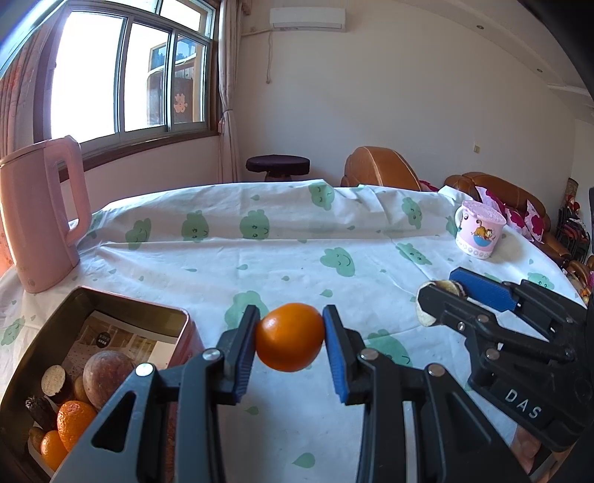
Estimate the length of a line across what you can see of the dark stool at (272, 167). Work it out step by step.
Physical span: about 57.7 cm
Endpoints: (245, 167), (310, 167)
Span in the image = 310 - 245 = 65 px
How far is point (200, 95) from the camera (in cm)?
164.4
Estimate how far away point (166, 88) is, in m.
1.178
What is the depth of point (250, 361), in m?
0.088
